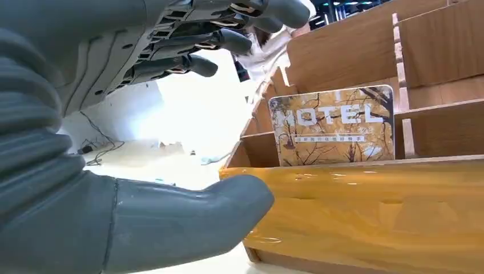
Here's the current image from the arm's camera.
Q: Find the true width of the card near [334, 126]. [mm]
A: Somewhere near 34 mm.
